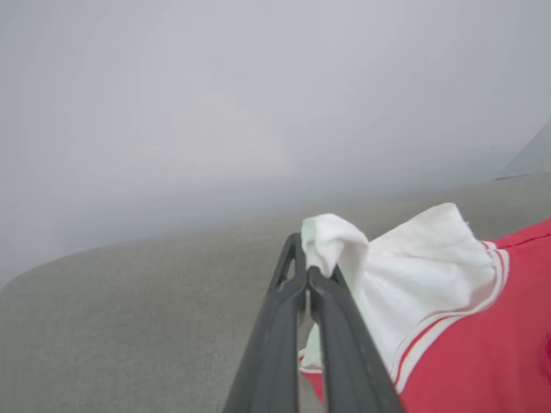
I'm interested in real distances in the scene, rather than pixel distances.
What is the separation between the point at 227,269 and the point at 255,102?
0.700 feet

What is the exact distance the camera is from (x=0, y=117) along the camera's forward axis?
0.331m

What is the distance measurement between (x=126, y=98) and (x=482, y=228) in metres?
0.479

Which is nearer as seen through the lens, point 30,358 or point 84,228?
point 30,358

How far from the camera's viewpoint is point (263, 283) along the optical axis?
13.63 inches

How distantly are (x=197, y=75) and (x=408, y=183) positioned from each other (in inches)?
16.06

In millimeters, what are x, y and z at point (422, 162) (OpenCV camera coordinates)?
(261, -80, 473)

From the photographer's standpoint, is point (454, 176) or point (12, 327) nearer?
point (12, 327)

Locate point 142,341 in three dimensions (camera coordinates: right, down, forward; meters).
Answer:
(-0.142, 0.145, 0.317)

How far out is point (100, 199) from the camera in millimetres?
454

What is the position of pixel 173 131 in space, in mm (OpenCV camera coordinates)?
(-131, -97, 371)

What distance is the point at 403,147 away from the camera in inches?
17.34

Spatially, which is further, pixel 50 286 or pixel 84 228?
pixel 84 228

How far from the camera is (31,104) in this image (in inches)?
12.74

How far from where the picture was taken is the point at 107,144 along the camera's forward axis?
37.6 cm

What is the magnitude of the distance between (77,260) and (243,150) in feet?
0.844

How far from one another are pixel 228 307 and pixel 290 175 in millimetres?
225

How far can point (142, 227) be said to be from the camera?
0.516 m

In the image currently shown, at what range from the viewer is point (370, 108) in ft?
1.229

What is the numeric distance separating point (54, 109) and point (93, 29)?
0.374ft

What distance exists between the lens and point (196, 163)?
0.419 m
